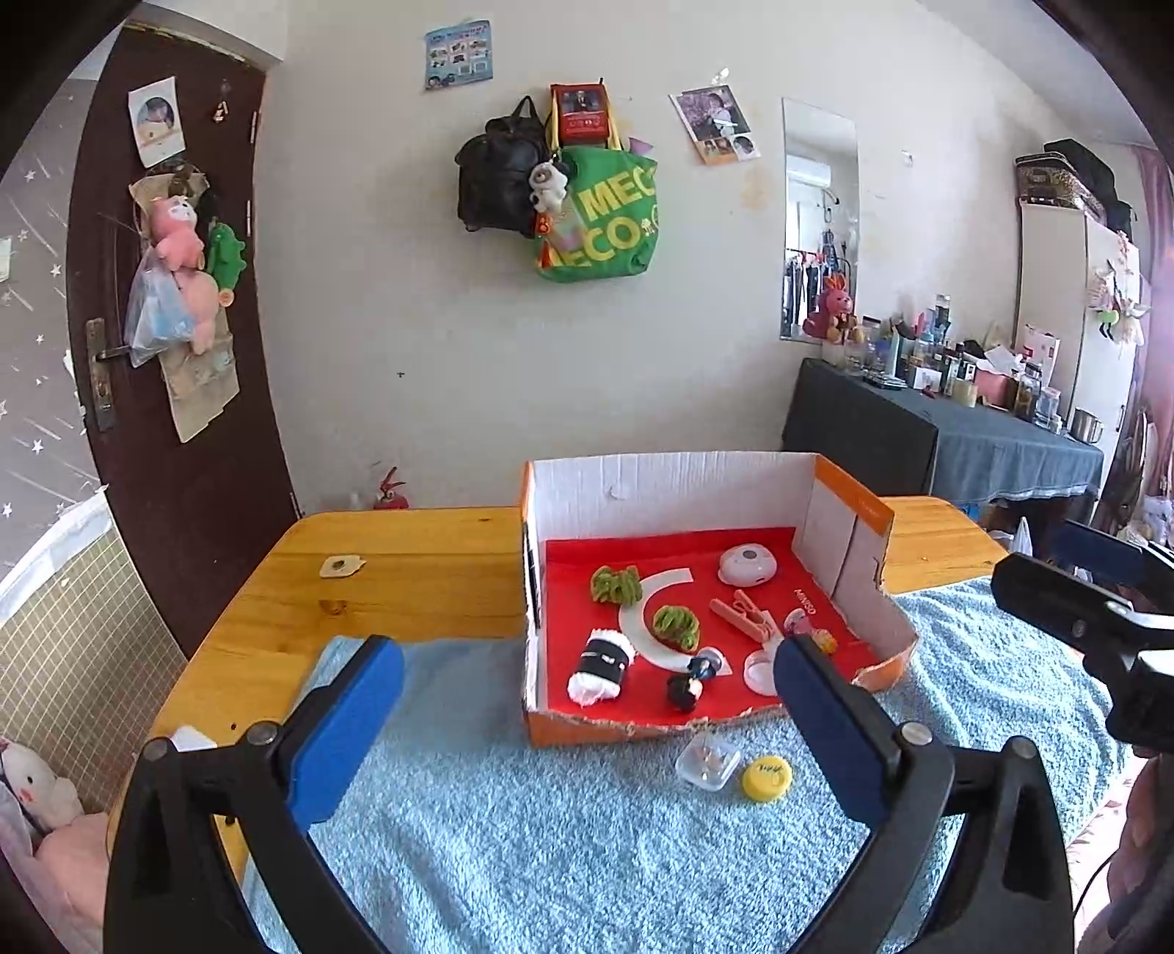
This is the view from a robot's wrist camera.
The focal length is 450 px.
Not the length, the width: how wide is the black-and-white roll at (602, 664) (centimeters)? It's about 3.5 cm across.
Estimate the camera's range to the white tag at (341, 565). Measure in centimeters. Approximately 44.6 cm.
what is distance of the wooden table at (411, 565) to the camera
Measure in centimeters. It's 44.8 cm away.
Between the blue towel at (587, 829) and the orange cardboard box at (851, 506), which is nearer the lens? The blue towel, it seems.
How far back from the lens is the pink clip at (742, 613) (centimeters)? Somewhere near 35.0 cm.
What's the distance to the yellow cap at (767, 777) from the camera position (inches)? Roughly 8.4 in.
